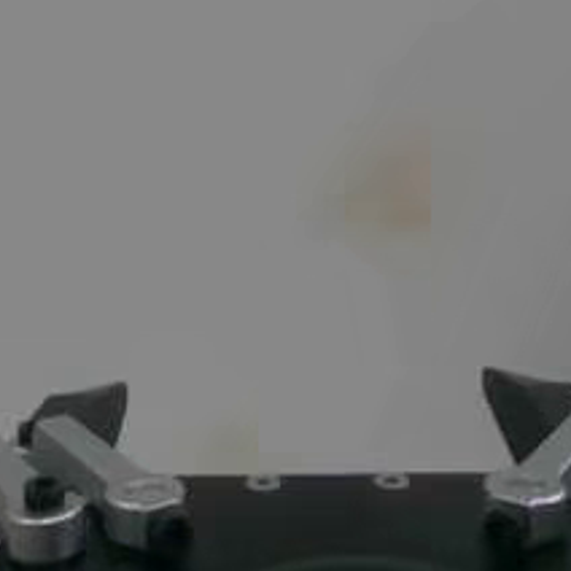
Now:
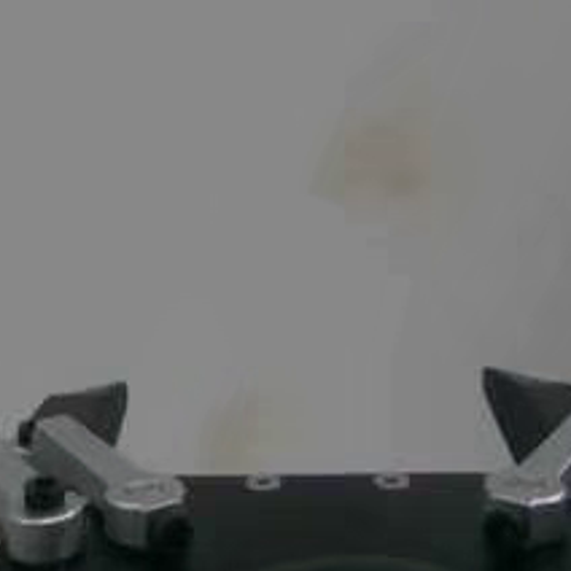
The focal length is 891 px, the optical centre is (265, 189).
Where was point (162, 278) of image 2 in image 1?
[160, 306]
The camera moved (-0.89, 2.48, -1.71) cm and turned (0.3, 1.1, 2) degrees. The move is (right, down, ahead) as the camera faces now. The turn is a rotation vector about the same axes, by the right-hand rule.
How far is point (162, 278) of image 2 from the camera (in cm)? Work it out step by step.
In image 1: (160, 306)
Lens distortion: small
Without the rotation = (160, 306) rotated by (-0.3, -1.1, -2) degrees = (147, 315)
Shift in y = 315 − 278 = 37 px
Pixels from centre = 315 − 189 = 126 px
Depth = (focal length × move down − pixels from centre × move ahead) ÷ shift = (891 × 2.48 − 126 × (-1.71)) ÷ 37 = (2209.68 − (-215.46)) ÷ 37 = 2425.14 ÷ 37 = 65.5 cm
